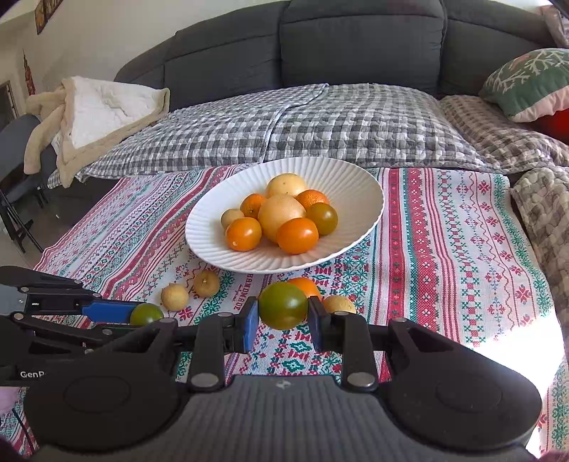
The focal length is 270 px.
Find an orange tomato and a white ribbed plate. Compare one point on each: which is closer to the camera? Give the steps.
Orange tomato: pixel (297, 236), depth ≈ 22.3 cm
White ribbed plate: pixel (352, 191), depth ≈ 28.5 cm
Depths: 22.3 < 28.5
Closer: orange tomato
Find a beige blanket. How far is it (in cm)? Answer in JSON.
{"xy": [113, 109], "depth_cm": 101.6}
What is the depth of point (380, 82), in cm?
67.6
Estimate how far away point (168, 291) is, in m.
0.23
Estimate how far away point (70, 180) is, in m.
0.75
